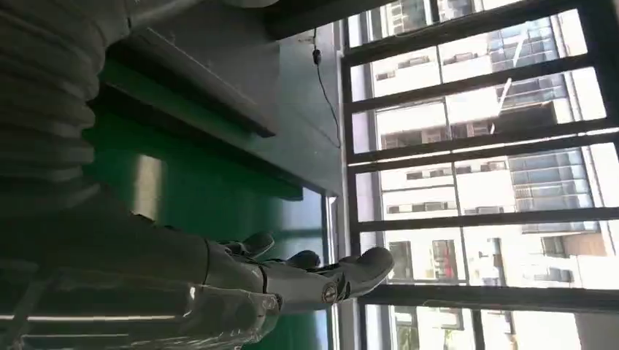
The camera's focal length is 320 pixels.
camera to the spot at pixel [150, 212] distance pls
(A) 33.0 cm (B) 56.2 cm
Answer:
(A)
From the viewpoint of this shot, is the spot at pixel [171, 24] under 20 cm away?
(A) Yes (B) No
Answer:
(B)
Find the distance between the spot at pixel [123, 192] and the camera.
(A) 30.4 cm (B) 43.9 cm
Answer:
(A)
